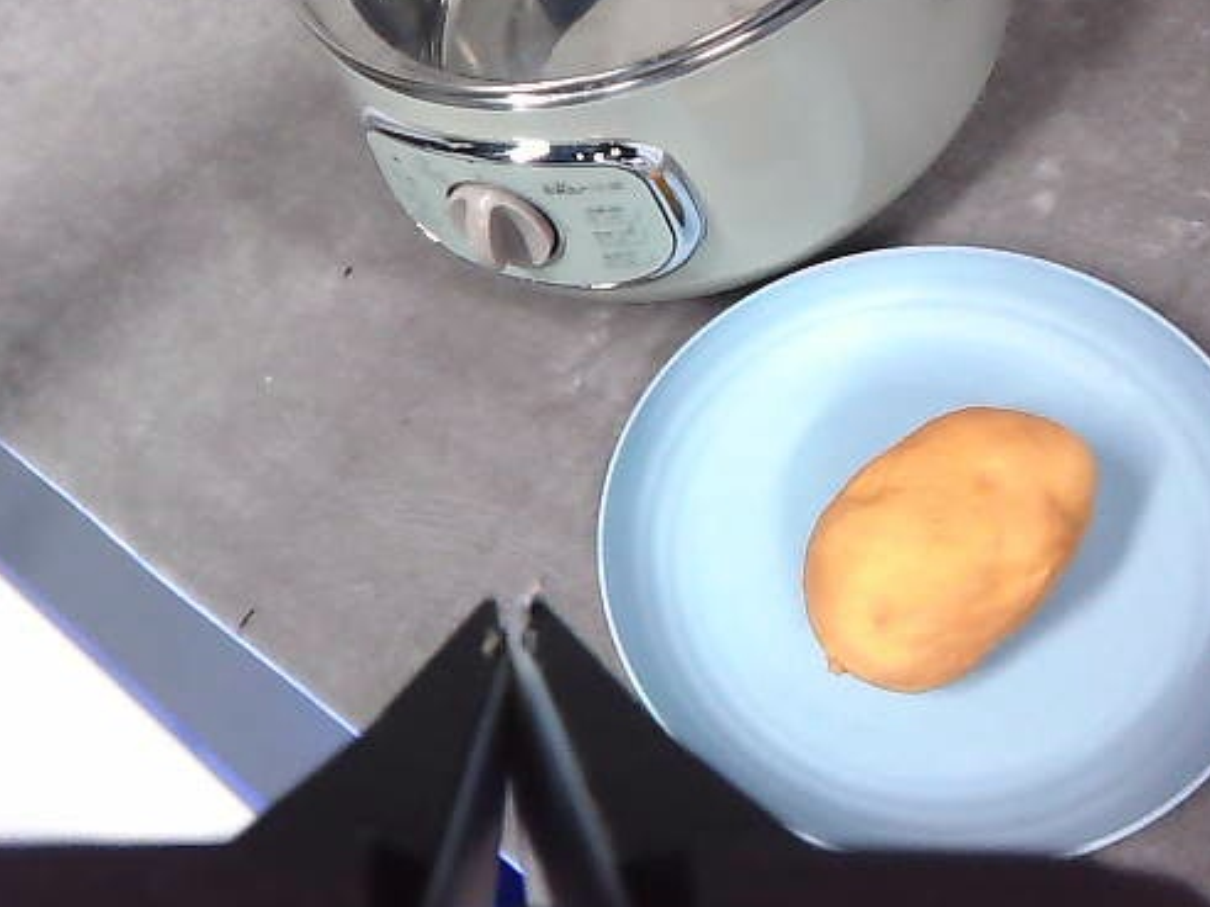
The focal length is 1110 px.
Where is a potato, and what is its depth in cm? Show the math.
Location: (950, 538)
Opposite edges: (823, 649), (1074, 435)
Size in the image = √((1074 − 823)² + (649 − 435)²) = 330 px
Actual size ≈ 9.3 cm
Depth = focal length × actual size ÷ size in the image = 1110 × 9.3 ÷ 330 = 31.3 cm
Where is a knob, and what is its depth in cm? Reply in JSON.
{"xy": [506, 230], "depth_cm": 36.9}
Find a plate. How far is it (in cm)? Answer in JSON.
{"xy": [1124, 693], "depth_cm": 32.5}
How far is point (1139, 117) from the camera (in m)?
0.399
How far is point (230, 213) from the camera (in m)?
0.536
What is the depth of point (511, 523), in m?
0.419
